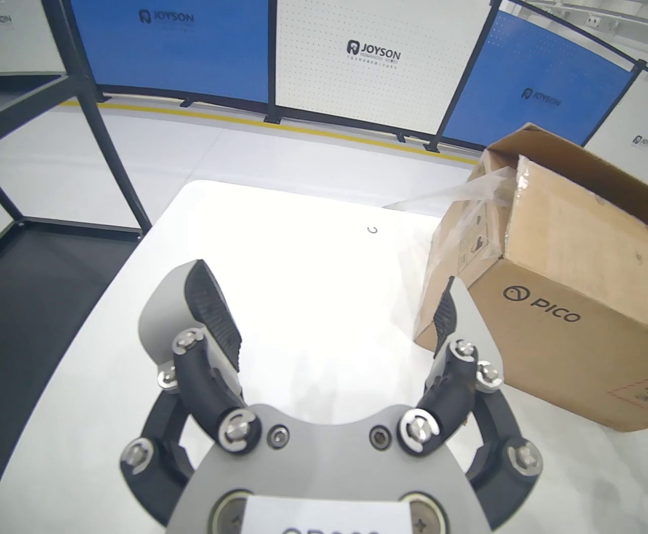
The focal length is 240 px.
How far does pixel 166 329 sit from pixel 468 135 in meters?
2.738

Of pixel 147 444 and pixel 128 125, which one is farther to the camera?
pixel 128 125

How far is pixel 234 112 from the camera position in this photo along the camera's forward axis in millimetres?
2041

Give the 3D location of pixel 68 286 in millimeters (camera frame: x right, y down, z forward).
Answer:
(-557, 41, 480)

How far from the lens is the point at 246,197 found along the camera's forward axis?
42.0 centimetres

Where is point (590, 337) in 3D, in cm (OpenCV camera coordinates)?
(21.6, 5.9, 18.4)

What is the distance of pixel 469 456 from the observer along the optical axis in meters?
0.229

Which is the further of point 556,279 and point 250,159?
point 250,159

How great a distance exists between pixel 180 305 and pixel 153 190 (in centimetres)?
157.0

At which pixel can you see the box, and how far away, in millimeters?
[553,284], 164 millimeters

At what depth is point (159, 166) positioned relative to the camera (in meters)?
1.428

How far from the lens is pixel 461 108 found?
1.984 meters

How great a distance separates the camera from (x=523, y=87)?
71.05 inches

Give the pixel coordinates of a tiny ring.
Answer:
(373, 231)

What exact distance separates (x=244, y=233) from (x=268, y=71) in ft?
6.773

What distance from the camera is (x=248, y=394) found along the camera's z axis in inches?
9.25

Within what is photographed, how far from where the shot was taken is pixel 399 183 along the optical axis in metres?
1.761

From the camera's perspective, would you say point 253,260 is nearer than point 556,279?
No

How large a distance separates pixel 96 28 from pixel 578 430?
9.860 feet
